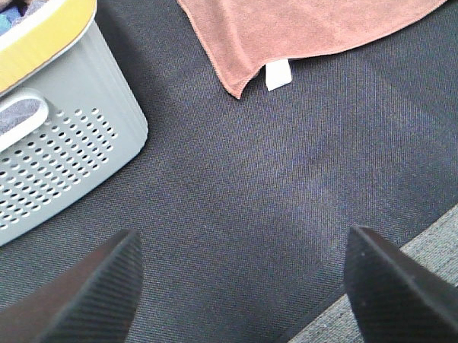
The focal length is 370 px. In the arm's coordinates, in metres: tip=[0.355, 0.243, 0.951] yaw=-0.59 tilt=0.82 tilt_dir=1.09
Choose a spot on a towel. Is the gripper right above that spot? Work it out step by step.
Towel: pixel (304, 24)
Spot straight below the gripper: (264, 307)
Offset right in the image ≈ 0.053 m
Offset up in the image ≈ 0.317 m
Image right, in the arm's axes = (cos(yaw), sin(yaw)) = (cos(-0.59), sin(-0.59)) = (0.831, -0.556)
Image up, in the arm's axes = (-sin(yaw), cos(yaw)) = (0.556, 0.831)
Move = offset right * image right + offset up * image up = 0.053 * (0.831, -0.556) + 0.317 * (0.556, 0.831) = (0.220, 0.234) m
New position = tip + move = (0.355, 0.243) + (0.220, 0.234) = (0.575, 0.477) m
Distance to move = sqrt(0.220^2 + 0.234^2) = 0.321 m
Lined up (within 0.02 m)? 0.321 >= 0.02, so no
